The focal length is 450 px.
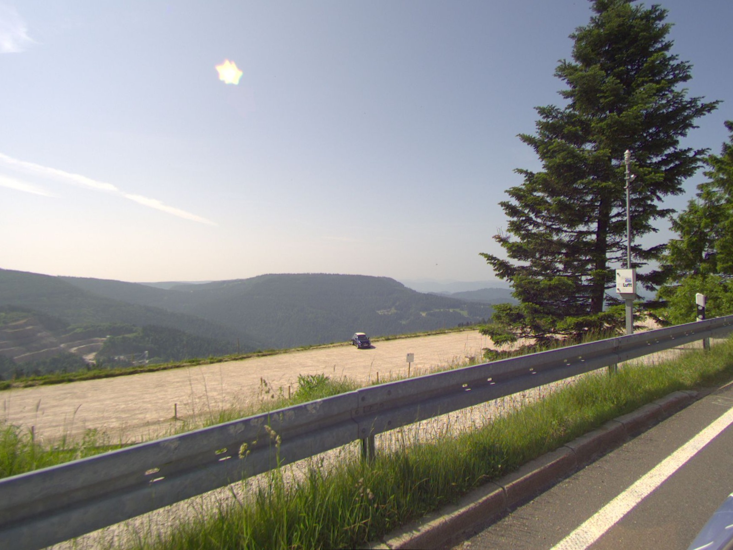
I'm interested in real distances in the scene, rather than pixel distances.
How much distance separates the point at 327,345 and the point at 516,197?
4078 centimetres

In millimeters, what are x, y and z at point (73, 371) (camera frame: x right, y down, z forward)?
(-26200, 8339, 41578)

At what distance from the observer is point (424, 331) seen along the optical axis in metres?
63.1

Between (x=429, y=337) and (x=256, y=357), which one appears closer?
(x=256, y=357)

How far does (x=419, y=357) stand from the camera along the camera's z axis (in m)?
47.7

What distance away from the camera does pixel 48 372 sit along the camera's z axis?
40.7 meters

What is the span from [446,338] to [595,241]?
45.1 metres

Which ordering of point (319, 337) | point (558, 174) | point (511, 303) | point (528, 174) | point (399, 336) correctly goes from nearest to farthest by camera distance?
point (558, 174), point (511, 303), point (528, 174), point (319, 337), point (399, 336)

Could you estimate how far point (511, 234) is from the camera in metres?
16.2

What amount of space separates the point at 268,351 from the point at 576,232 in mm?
40620

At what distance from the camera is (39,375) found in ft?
133

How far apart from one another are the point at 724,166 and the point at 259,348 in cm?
4365

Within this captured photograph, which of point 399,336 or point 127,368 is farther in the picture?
point 399,336

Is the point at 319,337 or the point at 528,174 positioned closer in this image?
the point at 528,174

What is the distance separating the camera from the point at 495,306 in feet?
49.3

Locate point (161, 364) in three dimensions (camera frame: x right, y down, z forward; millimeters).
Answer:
(-19952, 8395, 45171)

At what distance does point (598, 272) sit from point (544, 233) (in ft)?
6.65

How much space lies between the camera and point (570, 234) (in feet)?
53.3

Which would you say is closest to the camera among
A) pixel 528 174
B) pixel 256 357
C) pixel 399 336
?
pixel 528 174

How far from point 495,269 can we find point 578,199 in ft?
11.8

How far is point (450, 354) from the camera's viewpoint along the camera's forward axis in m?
48.9

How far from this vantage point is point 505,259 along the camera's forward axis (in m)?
16.1

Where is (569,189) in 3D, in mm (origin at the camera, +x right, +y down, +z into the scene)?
(6703, -2723, 14789)
